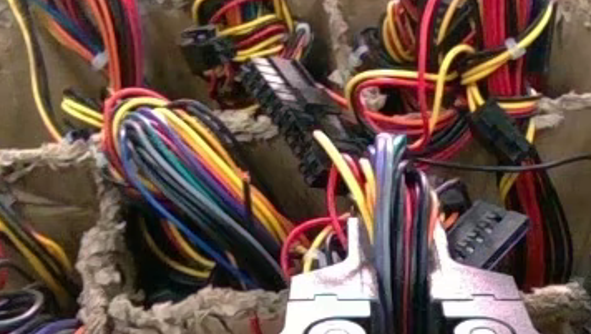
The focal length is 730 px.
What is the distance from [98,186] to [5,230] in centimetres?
5.6

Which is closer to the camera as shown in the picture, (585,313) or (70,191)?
(585,313)

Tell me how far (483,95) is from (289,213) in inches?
2.75

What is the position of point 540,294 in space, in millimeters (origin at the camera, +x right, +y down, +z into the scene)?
(62, 32, 176)

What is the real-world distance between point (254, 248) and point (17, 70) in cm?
16.2

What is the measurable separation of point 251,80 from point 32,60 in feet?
0.371

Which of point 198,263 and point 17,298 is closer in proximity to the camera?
point 17,298

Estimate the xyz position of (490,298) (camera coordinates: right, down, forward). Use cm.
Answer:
(3.4, 2.3, 12.2)

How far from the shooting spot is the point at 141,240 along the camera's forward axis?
0.780ft

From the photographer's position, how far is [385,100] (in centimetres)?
23.1

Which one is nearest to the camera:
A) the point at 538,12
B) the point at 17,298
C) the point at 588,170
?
the point at 17,298

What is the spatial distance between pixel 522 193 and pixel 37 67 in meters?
0.186

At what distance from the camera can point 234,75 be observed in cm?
27.6

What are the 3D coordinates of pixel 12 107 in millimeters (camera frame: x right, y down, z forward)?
(-119, -24, 318)

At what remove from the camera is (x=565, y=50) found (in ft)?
0.911

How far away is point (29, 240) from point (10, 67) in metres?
0.144

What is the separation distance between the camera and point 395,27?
0.869 feet

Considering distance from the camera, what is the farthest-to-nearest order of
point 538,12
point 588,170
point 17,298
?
point 588,170, point 538,12, point 17,298

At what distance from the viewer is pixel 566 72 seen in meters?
0.276

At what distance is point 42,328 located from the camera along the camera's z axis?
0.510 ft

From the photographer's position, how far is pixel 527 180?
0.743 ft

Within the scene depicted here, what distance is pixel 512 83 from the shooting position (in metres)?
0.212
